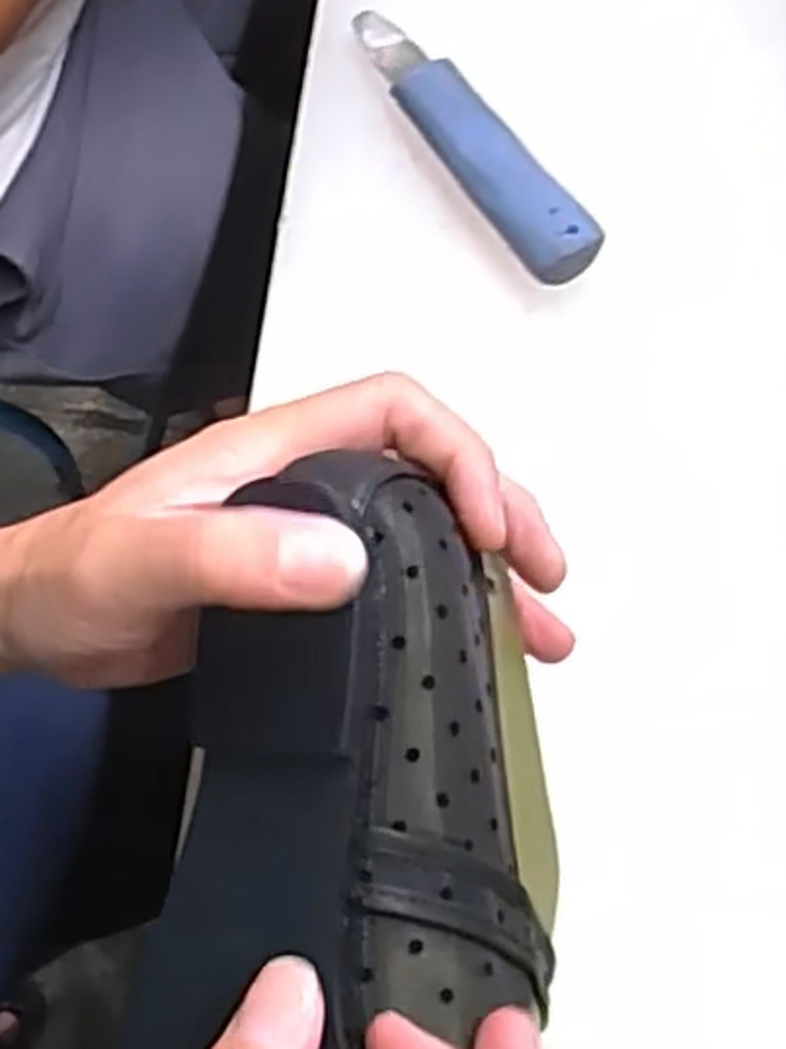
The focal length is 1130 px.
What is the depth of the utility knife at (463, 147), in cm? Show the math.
Edge pixels: (353, 19), (584, 272)
Physical size across the view ≈ 14.3 cm
Size in the image = √((584 − 353)² + (272 − 19)²) = 343 px
Distance from the camera = focal length × physical size / size in the image = 1130 × 14.3 / 343 = 47.1 cm
